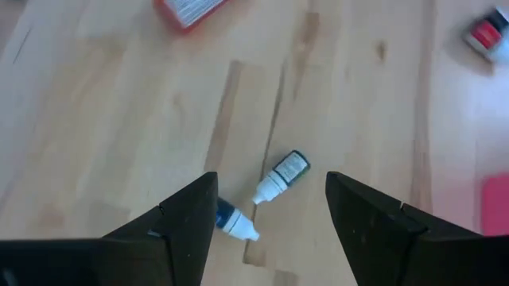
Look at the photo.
Operator: How far is the small blue bottle @ (234, 223) from the fingertips, broken down into sideways, up-down and forward-back?
(1) left by 2cm, down by 6cm, forward by 5cm
(2) right by 2cm, up by 6cm, forward by 5cm
(3) left by 2cm, up by 6cm, forward by 5cm
(4) right by 2cm, down by 6cm, forward by 5cm
Robot: 1
